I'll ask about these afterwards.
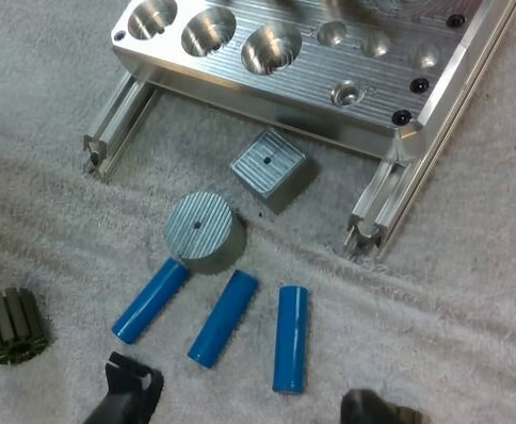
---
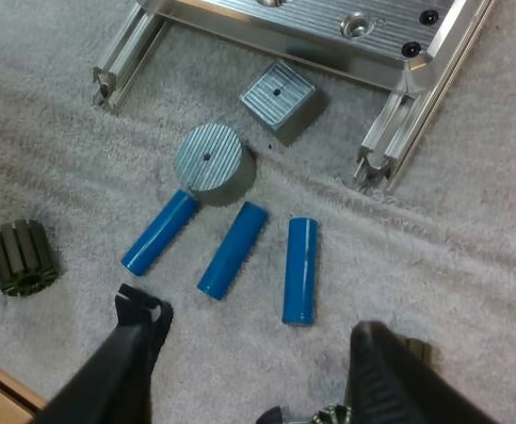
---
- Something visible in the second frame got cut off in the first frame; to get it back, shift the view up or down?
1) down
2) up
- 1
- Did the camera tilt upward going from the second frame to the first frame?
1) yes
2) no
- 1
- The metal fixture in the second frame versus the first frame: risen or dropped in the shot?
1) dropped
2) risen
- 2
